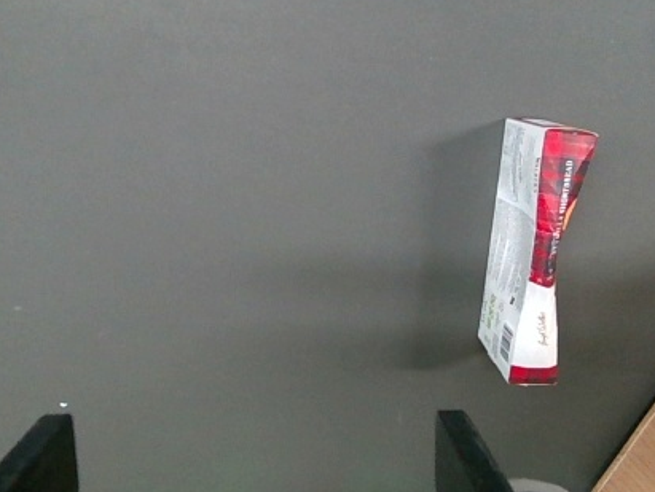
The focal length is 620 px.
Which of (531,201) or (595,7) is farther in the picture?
(595,7)

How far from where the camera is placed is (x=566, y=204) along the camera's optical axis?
1.545 ft

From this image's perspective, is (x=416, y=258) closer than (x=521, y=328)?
No

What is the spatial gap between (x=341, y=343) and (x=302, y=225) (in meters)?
0.125

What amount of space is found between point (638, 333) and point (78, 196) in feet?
1.821

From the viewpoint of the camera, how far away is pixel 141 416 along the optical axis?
0.622 metres

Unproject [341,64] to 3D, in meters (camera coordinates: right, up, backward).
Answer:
(0.012, 0.161, -0.541)

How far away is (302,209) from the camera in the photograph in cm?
57.4

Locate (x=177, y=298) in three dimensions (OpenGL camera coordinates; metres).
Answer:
(-0.145, -0.050, -0.591)

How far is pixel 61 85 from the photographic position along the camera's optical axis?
53.2cm

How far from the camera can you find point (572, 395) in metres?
0.640

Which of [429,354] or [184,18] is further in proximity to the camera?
[429,354]

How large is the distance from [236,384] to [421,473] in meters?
0.215

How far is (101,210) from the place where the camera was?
1.851 ft

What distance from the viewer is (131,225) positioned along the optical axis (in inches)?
22.41

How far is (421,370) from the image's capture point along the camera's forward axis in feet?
2.047

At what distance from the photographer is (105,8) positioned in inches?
20.35

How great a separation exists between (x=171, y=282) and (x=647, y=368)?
479mm

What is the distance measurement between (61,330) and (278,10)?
0.366m

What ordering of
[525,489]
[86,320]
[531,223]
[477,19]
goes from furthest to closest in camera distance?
[525,489] > [86,320] > [477,19] > [531,223]

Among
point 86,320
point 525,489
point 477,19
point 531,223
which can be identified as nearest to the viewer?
point 531,223

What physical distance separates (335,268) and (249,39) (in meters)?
0.224

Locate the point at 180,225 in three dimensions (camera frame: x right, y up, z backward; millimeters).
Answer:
(-138, 20, -572)
